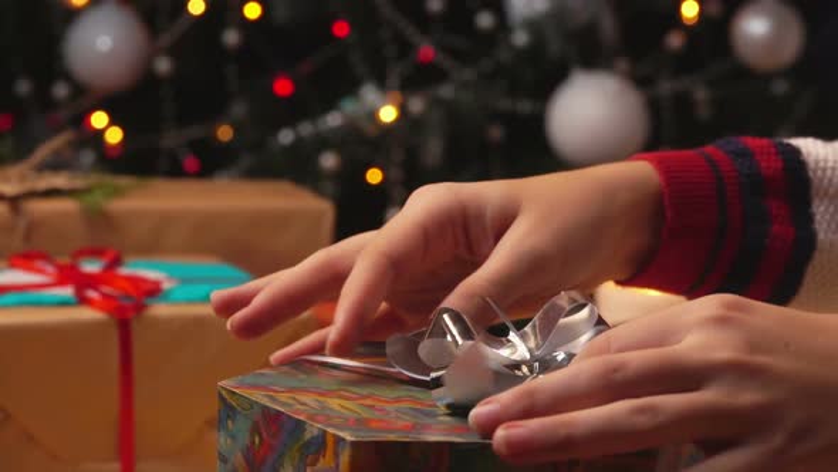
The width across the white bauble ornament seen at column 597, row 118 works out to 8.2 cm.
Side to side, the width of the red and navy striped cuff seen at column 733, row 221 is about 8.0 cm.
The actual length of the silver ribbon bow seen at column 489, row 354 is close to 6.7 cm.
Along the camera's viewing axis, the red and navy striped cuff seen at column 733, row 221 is 69.5 cm out.
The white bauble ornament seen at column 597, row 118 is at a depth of 140.7 cm.
